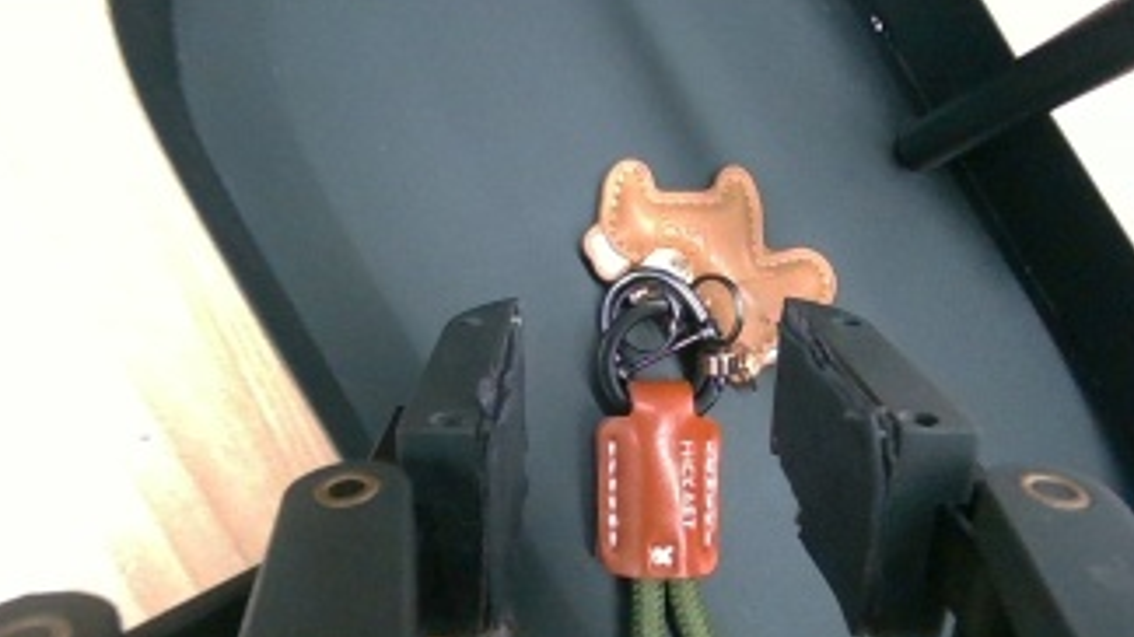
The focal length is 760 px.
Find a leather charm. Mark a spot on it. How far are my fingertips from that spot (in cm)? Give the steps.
Where the fingertips would meet: pixel (647, 362), depth ≈ 11.2 cm
Leather charm: pixel (656, 442), depth ≈ 15.6 cm
Forward = object depth - fingertip depth = 15.6 - 11.2 = 4.4 cm
Right of the fingertips ≈ 0.5 cm
Down from the fingertips ≈ 1.9 cm
Distance = √(forward² + right² + down²) = √(4.4² + 0.5² + 1.9²) = 4.8 cm
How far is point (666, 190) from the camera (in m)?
0.174
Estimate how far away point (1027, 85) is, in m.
0.145
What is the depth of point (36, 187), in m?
0.158
